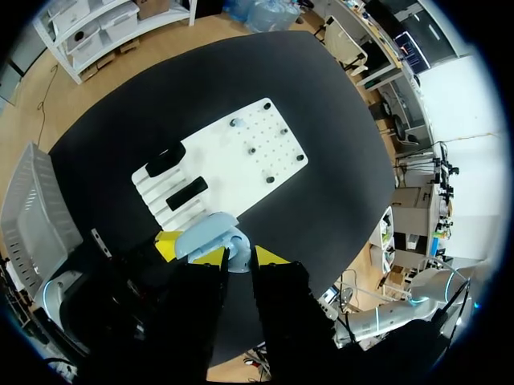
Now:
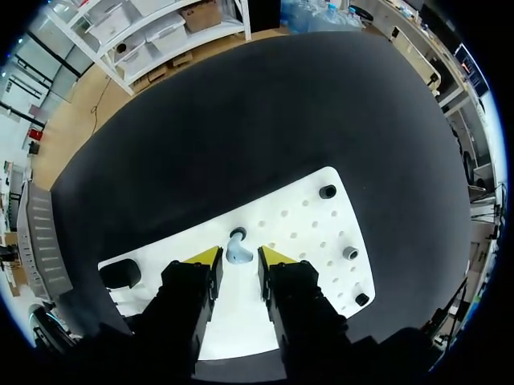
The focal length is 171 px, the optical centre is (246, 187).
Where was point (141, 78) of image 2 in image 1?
[90, 66]
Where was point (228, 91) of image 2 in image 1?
[216, 67]
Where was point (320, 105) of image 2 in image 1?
[260, 74]
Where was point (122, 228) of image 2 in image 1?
[158, 137]
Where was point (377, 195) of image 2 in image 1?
[292, 111]
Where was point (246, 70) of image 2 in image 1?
[224, 57]
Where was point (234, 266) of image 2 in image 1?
[233, 138]
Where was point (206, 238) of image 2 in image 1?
[218, 127]
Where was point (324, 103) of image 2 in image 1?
[262, 73]
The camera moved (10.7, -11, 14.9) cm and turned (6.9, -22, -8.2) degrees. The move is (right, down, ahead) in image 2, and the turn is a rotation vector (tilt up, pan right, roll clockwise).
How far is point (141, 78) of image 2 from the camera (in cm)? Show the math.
In image 1: (90, 66)
Lens distortion: too large to triangulate
Estimated depth ≈ 105.6 cm
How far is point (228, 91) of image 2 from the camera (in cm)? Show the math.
In image 1: (216, 67)
Lens distortion: too large to triangulate
Estimated depth ≈ 16.0 cm
